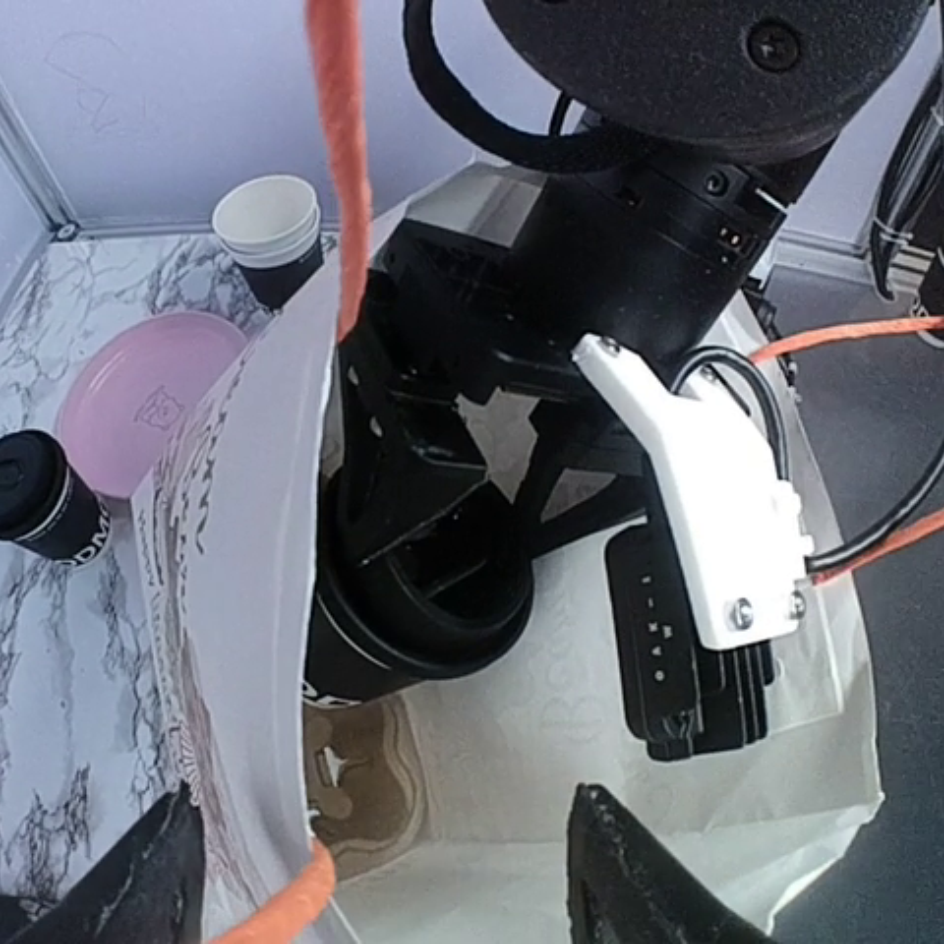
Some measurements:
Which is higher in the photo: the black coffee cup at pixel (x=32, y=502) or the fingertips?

the black coffee cup at pixel (x=32, y=502)

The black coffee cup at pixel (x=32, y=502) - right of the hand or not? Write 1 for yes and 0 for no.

0

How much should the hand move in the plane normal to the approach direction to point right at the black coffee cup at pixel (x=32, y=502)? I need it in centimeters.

left: 24.8, then down: 10.3

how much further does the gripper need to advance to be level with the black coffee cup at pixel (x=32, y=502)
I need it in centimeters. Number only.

32.2

